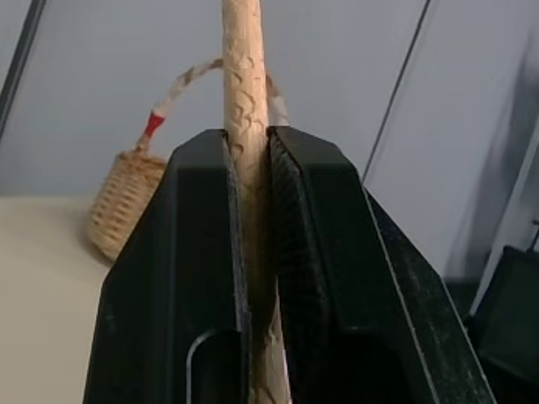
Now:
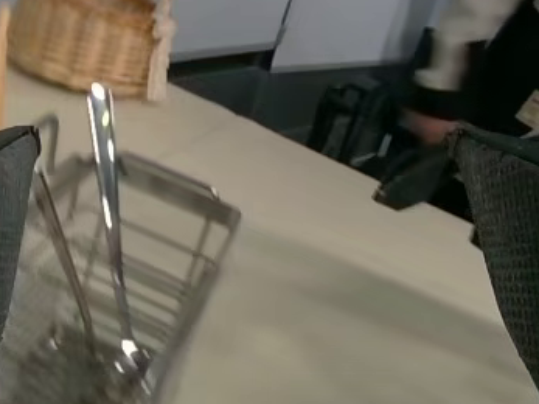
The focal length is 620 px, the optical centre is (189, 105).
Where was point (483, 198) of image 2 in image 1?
on the gripper
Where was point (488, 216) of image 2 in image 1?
on the gripper
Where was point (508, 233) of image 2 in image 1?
on the gripper
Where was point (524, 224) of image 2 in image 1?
on the gripper
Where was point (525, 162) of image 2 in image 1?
on the gripper
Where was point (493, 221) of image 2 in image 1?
on the gripper
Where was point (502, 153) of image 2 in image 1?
on the gripper
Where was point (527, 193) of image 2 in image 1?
on the gripper
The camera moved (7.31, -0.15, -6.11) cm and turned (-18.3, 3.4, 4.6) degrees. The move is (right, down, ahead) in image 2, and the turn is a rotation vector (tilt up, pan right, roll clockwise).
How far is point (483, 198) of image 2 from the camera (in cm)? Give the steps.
Match in image 1: it moves with the camera, so can't triangulate
Depth by eye ≈ 9.4 cm
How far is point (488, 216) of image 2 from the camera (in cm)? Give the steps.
Match in image 1: it moves with the camera, so can't triangulate
Depth by eye ≈ 9.2 cm
